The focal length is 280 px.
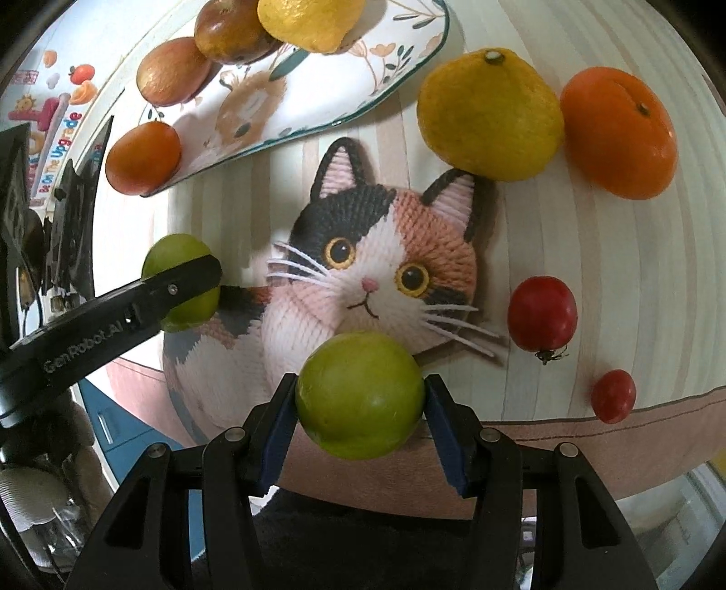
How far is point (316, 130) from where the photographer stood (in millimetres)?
105

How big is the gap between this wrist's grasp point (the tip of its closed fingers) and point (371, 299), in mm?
42

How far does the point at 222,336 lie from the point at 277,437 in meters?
0.122

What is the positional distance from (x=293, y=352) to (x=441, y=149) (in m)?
0.128

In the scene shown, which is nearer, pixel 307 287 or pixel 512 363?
pixel 512 363

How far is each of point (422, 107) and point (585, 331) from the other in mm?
122

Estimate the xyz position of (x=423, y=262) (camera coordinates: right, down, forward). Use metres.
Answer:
(0.029, -0.021, 0.126)

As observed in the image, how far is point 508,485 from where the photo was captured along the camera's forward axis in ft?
0.162

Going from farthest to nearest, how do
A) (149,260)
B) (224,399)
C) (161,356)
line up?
(161,356), (224,399), (149,260)

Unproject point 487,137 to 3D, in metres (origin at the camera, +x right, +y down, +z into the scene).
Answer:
(0.040, -0.055, 0.071)

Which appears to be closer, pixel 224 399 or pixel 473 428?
pixel 473 428

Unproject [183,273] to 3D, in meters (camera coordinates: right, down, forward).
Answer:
(-0.085, -0.017, 0.115)

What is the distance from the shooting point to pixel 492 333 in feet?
0.392

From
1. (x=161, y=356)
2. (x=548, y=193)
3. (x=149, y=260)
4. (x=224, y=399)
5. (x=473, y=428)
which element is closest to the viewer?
(x=473, y=428)

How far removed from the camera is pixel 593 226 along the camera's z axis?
0.311 feet

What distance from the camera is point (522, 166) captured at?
7.6 cm

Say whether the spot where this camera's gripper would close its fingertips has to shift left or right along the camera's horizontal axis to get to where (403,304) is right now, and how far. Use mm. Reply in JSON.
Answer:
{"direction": "right", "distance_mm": 19}

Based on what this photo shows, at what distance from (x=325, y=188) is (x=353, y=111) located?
4.7cm

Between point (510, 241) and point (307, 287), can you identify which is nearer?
point (510, 241)

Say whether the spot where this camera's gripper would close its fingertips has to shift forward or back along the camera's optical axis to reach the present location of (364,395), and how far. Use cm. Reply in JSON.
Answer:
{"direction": "back", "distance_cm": 3.9}

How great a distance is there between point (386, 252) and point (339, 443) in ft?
0.286

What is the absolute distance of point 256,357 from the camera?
16.8 centimetres

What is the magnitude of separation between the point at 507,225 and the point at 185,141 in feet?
0.774

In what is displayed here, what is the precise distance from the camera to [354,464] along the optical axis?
0.154m

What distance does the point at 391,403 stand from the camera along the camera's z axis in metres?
0.092

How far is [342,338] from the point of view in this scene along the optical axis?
10.9cm

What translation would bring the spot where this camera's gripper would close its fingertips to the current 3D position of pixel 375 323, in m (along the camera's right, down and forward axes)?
(0.006, -0.029, 0.009)
